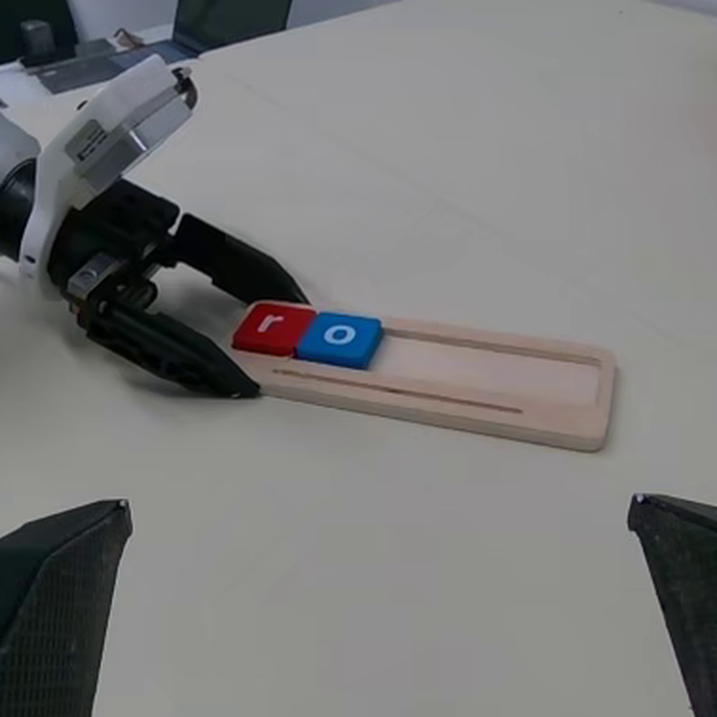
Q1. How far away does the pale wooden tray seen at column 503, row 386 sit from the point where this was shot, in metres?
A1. 0.310 m

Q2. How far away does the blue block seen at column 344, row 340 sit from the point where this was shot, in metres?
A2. 0.329 m

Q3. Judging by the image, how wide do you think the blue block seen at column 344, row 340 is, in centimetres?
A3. 3.4 cm

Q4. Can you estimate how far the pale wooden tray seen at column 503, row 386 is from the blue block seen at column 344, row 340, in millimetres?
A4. 71 mm

